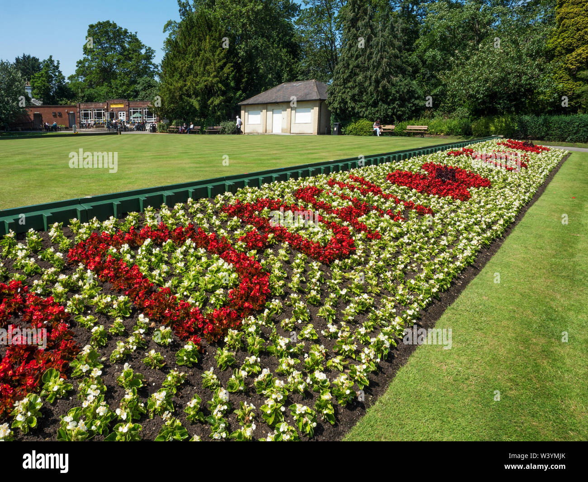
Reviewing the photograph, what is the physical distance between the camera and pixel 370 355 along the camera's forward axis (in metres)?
3.78

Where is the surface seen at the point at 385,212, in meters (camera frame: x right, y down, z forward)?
(1.90, -0.58, 7.82)

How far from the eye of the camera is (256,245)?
5547 millimetres

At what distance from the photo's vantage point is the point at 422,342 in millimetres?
4309

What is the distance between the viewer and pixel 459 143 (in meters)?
20.1

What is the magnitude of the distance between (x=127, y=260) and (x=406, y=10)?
57.4 m

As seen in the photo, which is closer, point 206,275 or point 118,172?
point 206,275

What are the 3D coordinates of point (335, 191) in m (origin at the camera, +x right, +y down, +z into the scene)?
(0.93, -1.11, 8.45)

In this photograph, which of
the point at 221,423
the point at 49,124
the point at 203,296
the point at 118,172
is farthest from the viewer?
the point at 49,124

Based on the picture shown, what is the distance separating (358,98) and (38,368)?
38.8 metres

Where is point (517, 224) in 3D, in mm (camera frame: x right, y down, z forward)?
(5118, -383, 8609)

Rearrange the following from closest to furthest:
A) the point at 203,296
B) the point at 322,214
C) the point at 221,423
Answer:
the point at 221,423 → the point at 203,296 → the point at 322,214

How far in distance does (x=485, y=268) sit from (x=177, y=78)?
43648mm

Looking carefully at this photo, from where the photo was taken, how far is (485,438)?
301 centimetres

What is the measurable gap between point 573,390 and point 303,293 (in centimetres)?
291

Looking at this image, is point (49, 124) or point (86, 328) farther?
point (49, 124)

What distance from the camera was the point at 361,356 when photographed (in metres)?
3.76

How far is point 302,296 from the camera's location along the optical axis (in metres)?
4.72

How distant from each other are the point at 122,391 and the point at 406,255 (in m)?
4.48

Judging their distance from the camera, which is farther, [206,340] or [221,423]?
[206,340]

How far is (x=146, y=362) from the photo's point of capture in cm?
335

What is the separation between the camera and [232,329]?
3.85 metres
